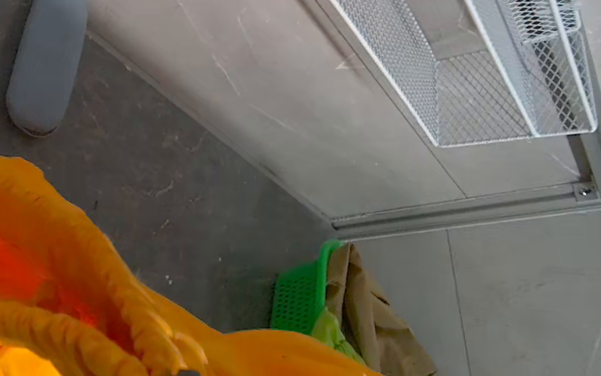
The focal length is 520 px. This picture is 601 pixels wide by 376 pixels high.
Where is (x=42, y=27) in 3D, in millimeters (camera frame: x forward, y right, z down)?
(447, -246, -144)

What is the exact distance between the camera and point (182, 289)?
0.62 metres

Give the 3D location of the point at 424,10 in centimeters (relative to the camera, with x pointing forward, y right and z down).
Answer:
(58.1, 12.3, -17.7)

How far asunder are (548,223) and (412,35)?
0.54 metres

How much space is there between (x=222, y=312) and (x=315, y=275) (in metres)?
0.14

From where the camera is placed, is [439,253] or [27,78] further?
[439,253]

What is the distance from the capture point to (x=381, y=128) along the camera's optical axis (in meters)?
0.79

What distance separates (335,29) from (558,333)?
1.896 feet

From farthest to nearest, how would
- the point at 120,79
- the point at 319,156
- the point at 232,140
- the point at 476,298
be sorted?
the point at 476,298 > the point at 319,156 > the point at 232,140 > the point at 120,79

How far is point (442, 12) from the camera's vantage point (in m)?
0.59

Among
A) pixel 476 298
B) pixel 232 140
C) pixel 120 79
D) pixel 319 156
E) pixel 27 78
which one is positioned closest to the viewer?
pixel 27 78

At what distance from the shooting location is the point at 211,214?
703 mm

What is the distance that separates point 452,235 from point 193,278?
54.3 cm

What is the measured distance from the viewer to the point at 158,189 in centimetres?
61.0

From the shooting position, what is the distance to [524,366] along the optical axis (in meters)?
0.93

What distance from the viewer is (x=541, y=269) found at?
3.144 ft

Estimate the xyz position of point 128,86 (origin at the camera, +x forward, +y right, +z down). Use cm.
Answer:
(58.7, -20.5, -11.3)

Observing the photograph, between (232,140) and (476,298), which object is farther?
(476,298)

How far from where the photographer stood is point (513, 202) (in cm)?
98.8

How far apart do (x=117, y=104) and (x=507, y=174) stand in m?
0.63

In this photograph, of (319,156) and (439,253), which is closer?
(319,156)

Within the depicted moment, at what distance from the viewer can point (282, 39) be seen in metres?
0.61

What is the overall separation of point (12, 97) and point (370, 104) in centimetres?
47.1
